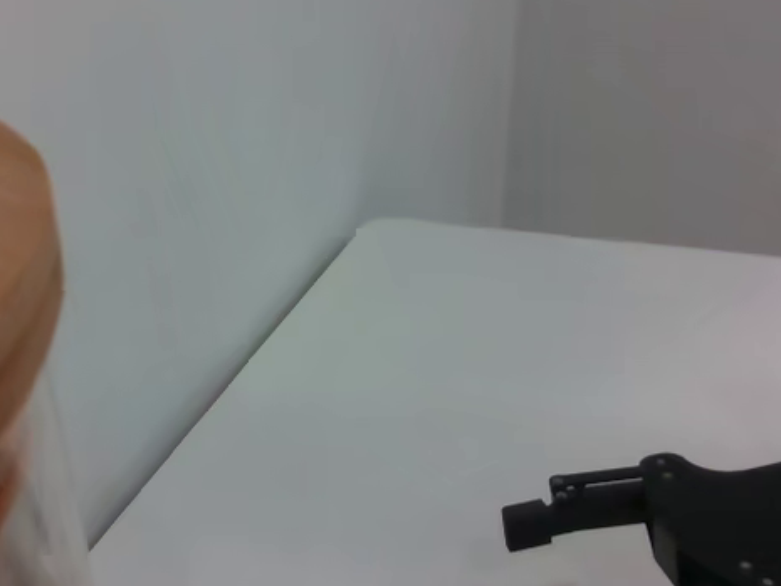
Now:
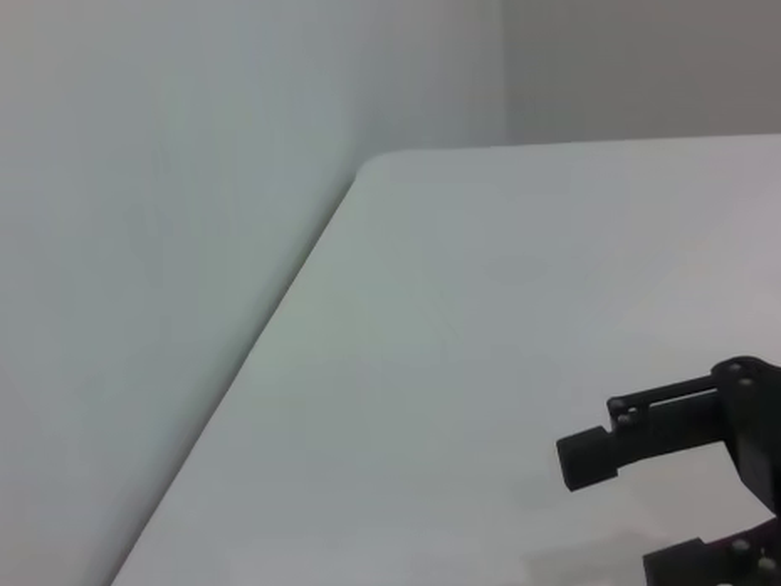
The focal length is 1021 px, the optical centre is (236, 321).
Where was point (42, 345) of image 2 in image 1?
[58, 346]
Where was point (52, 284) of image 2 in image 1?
[75, 295]
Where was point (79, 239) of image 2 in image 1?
[104, 259]
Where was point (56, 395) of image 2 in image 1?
[61, 393]
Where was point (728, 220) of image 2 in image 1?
[677, 337]
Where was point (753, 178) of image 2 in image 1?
[705, 305]
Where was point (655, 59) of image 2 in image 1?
[639, 188]
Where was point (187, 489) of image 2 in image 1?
[161, 500]
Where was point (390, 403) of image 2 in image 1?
[354, 452]
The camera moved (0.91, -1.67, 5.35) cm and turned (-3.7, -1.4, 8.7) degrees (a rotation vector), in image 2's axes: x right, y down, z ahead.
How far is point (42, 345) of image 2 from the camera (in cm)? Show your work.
Same point in image 1: (58, 346)
Lens distortion: small
Without the rotation = (58, 346) rotated by (3.7, 1.4, -8.7) degrees = (84, 305)
Parallax in x = 84 - 42 = 42 px
Pixels from centre = 84 - 236 = -152 px
Depth = (focal length * move right - pixels from centre * move ahead) / parallax = (1021 * 0.91 - (-152) * 5.35) / 42 = (929.11 - (-813.2)) / 42 = 1742.31 / 42 = 41.5 cm
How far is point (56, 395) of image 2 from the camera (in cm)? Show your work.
Same point in image 1: (61, 393)
Lens distortion: small
Without the rotation = (61, 393) rotated by (3.7, 1.4, -8.7) degrees = (95, 351)
Parallax in y = 351 - 395 = -44 px
Pixels from centre = 351 - 321 = 30 px
Depth = (focal length * move down - pixels from centre * move ahead) / parallax = (1021 * (-1.67) - 30 * 5.35) / (-44) = (-1705.07 - 160.5) / (-44) = -1865.57 / (-44) = 42.4 cm
